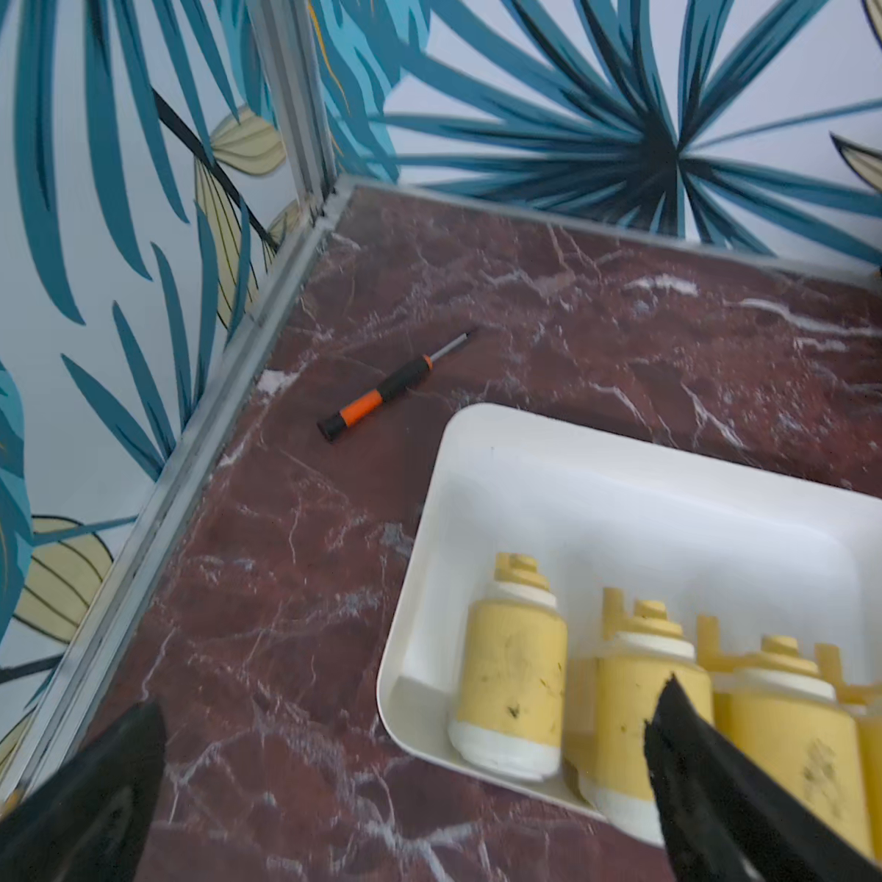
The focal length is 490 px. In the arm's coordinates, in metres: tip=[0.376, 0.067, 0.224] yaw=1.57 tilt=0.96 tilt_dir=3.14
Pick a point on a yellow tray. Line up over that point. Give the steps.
Yellow tray: pixel (413, 701)
Spot straight below the gripper: (402, 719)
Gap right in the picture ≈ 0.006 m
Gap up in the picture ≈ 0.009 m
Picture right, in the arm's axes = (cos(yaw), sin(yaw)) = (cos(1.57), sin(1.57)) = (0.001, 1.000)
Picture up, in the arm's axes = (-sin(yaw), cos(yaw)) = (-1.000, 0.001)
Move = gap right × picture right + gap up × picture up = 0.006 × (0.001, 1.000) + 0.009 × (-1.000, 0.001) = (-0.009, 0.006) m
New position = tip + move = (0.376, 0.067) + (-0.009, 0.006) = (0.367, 0.073) m
Distance to move = √((-0.009)² + 0.006²) = 0.011 m
Already lined up (within 0.02 m)? 0.011 < 0.02, so yes
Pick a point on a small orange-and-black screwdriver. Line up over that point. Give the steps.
Small orange-and-black screwdriver: pixel (386, 390)
Spot straight below the gripper: (402, 719)
Gap right in the picture ≈ -0.010 m
Gap up in the picture ≈ 0.198 m
Picture right, in the arm's axes = (cos(yaw), sin(yaw)) = (cos(1.57), sin(1.57)) = (0.001, 1.000)
Picture up, in the arm's axes = (-sin(yaw), cos(yaw)) = (-1.000, 0.001)
Move = gap right × picture right + gap up × picture up = -0.010 × (0.001, 1.000) + 0.198 × (-1.000, 0.001) = (-0.198, -0.010) m
New position = tip + move = (0.376, 0.067) + (-0.198, -0.010) = (0.178, 0.057) m
Distance to move = √((-0.198)² + (-0.010)²) = 0.198 m
Already lined up (within 0.02 m)? 0.198 ≥ 0.02, so no
